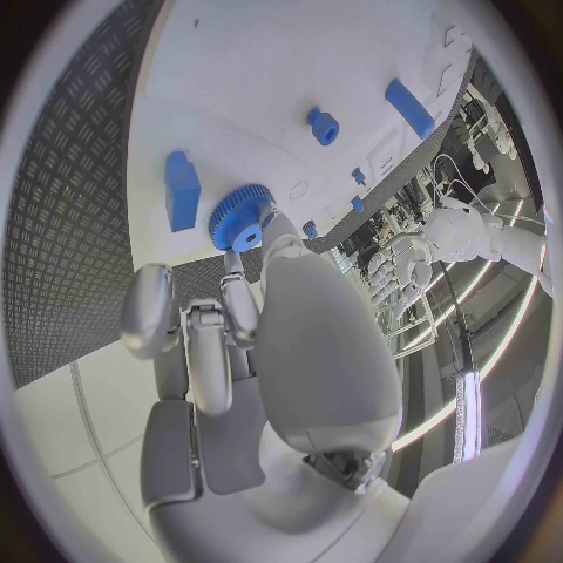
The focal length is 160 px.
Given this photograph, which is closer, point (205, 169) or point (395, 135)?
point (205, 169)

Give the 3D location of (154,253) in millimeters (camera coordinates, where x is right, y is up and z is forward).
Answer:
(-96, 17, 103)

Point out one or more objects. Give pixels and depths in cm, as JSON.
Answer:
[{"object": "blue block", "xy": [181, 189], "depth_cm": 5.1}]

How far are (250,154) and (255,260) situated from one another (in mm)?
205

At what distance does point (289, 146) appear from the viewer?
0.311ft

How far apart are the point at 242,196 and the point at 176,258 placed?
0.078m

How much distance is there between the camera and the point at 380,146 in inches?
5.78

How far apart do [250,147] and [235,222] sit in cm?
4.8

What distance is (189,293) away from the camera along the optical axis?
211 mm

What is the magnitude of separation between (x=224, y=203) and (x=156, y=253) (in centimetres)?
6.4

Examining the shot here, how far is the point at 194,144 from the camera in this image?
0.061m

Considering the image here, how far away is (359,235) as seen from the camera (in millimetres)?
1780

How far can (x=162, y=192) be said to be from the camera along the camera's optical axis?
7.0 centimetres

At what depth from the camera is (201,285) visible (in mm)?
218

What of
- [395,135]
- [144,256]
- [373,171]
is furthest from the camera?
[373,171]

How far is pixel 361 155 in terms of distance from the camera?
15.5 centimetres

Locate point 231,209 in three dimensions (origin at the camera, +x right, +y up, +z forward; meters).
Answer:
(-0.032, 0.041, 0.106)

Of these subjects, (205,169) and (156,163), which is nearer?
(156,163)
